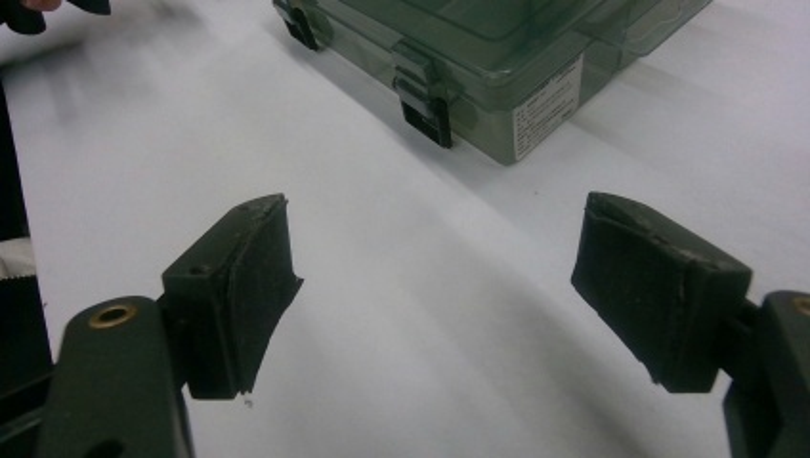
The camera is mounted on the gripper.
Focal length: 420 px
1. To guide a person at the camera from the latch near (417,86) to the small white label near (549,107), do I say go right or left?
right
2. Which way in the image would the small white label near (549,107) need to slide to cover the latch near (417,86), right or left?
left
